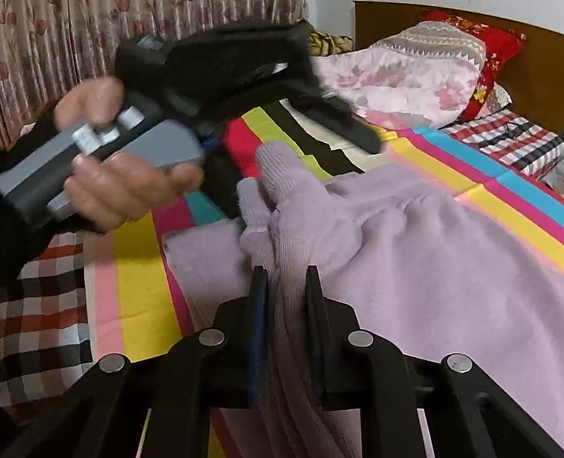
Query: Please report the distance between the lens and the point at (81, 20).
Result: Approximately 130.3 cm.
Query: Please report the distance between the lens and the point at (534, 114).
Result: Approximately 107.5 cm.
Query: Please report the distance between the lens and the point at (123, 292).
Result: Approximately 25.2 cm.
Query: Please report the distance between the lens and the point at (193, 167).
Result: Approximately 17.6 cm.
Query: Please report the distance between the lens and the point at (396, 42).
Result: Approximately 124.5 cm.
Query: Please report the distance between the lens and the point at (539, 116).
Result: Approximately 105.5 cm.
